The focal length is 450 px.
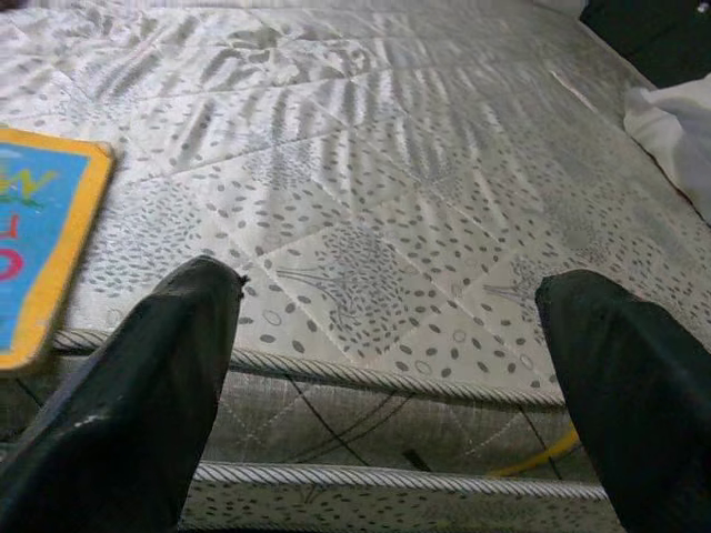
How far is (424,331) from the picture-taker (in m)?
0.306

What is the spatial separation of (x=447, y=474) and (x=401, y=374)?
0.084 metres

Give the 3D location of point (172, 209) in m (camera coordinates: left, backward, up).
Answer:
(0.128, -0.315, 0.039)

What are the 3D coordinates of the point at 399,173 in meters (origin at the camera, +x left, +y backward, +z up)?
(-0.042, -0.437, 0.088)

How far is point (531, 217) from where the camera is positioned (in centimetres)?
46.0

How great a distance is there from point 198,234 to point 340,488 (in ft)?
0.640

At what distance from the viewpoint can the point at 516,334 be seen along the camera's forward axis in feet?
1.084

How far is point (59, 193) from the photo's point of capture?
0.290m

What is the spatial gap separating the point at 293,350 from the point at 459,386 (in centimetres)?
10.4

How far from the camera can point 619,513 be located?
75mm

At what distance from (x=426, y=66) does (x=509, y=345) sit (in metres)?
0.508

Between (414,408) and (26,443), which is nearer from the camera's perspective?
(26,443)

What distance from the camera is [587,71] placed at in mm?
1009

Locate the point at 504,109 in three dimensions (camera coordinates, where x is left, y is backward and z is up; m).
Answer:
(-0.218, -0.662, 0.228)

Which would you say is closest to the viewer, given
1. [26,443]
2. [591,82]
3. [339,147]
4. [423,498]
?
[26,443]

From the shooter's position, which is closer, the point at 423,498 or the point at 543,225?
the point at 423,498

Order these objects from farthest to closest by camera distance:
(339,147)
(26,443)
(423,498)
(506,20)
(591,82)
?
(506,20) > (591,82) > (339,147) > (423,498) > (26,443)

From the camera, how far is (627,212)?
548 millimetres

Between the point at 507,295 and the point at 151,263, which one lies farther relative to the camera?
the point at 507,295

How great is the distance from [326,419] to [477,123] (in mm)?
459

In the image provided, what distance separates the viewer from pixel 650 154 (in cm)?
73.9

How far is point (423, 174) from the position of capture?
452 mm

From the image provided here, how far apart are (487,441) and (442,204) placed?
21.3 centimetres
